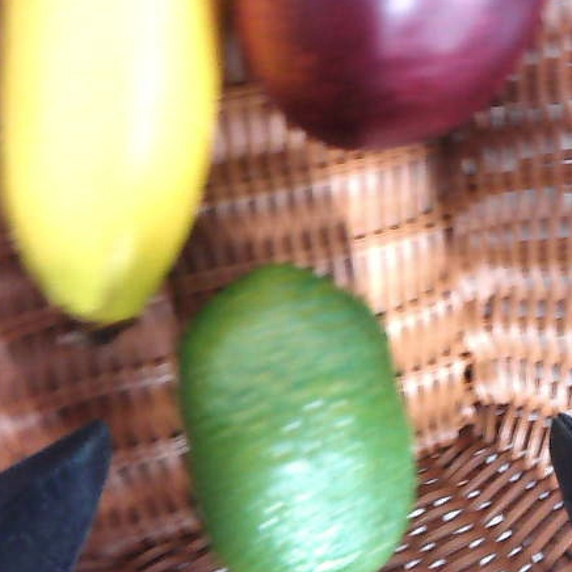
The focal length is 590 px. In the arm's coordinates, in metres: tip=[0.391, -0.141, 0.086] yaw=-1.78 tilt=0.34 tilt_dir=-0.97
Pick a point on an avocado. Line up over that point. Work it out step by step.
Avocado: at (303, 467)
Where the gripper would land: (337, 433)
Error right in the image ≈ -0.007 m
Error up in the image ≈ -0.006 m
Image right, in the arm's axes = (cos(yaw), sin(yaw)) = (cos(-1.78), sin(-1.78)) = (-0.208, -0.978)
Image up, in the arm's axes = (-sin(yaw), cos(yaw)) = (0.978, -0.208)
Move = error right · image right + error up · image up = -0.007 · (-0.208, -0.978) + (-0.006) · (0.978, -0.208) = (-0.004, 0.008) m
Goal = tip + move = (0.391, -0.141) + (-0.004, 0.008) = (0.387, -0.133) m
Length of the move = √((-0.004)² + 0.008²) = 0.009 m
Lined up before the move (within 0.02 m)? 0.009 < 0.02, so yes
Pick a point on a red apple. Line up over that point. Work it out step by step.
Red apple: at (373, 61)
Where the gripper would land: (337, 433)
Error right in the image ≈ 0.004 m
Error up in the image ≈ 0.071 m
Image right, in the arm's axes = (cos(yaw), sin(yaw)) = (cos(-1.78), sin(-1.78)) = (-0.208, -0.978)
Image up, in the arm's axes = (-sin(yaw), cos(yaw)) = (0.978, -0.208)
Move = error right · image right + error up · image up = 0.004 · (-0.208, -0.978) + 0.071 · (0.978, -0.208) = (0.069, -0.019) m
Goal = tip + move = (0.391, -0.141) + (0.069, -0.019) = (0.460, -0.160) m
Length of the move = √(0.069² + (-0.019)²) = 0.072 m
Lined up before the move (within 0.02 m)? 0.072 ≥ 0.02, so no
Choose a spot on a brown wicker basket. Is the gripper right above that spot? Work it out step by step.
Brown wicker basket: at (520, 249)
Where the gripper would land: (337, 433)
Error right in the image ≈ 0.056 m
Error up in the image ≈ 0.036 m
Image right, in the arm's axes = (cos(yaw), sin(yaw)) = (cos(-1.78), sin(-1.78)) = (-0.208, -0.978)
Image up, in the arm's axes = (-sin(yaw), cos(yaw)) = (0.978, -0.208)
Move = error right · image right + error up · image up = 0.056 · (-0.208, -0.978) + 0.036 · (0.978, -0.208) = (0.024, -0.062) m
Goal = tip + move = (0.391, -0.141) + (0.024, -0.062) = (0.415, -0.203) m
Length of the move = √(0.024² + (-0.062)²) = 0.066 m
Lined up (within 0.02 m)? 0.066 ≥ 0.02, so no
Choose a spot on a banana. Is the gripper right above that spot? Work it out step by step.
Banana: at (108, 79)
Where the gripper would land: (337, 433)
Error right in the image ≈ -0.042 m
Error up in the image ≈ 0.070 m
Image right, in the arm's axes = (cos(yaw), sin(yaw)) = (cos(-1.78), sin(-1.78)) = (-0.208, -0.978)
Image up, in the arm's axes = (-sin(yaw), cos(yaw)) = (0.978, -0.208)
Move = error right · image right + error up · image up = -0.042 · (-0.208, -0.978) + 0.070 · (0.978, -0.208) = (0.077, 0.027) m
Goal = tip + move = (0.391, -0.141) + (0.077, 0.027) = (0.468, -0.114) m
Length of the move = √(0.077² + 0.027²) = 0.082 m
Lined up (within 0.02 m)? 0.082 ≥ 0.02, so no
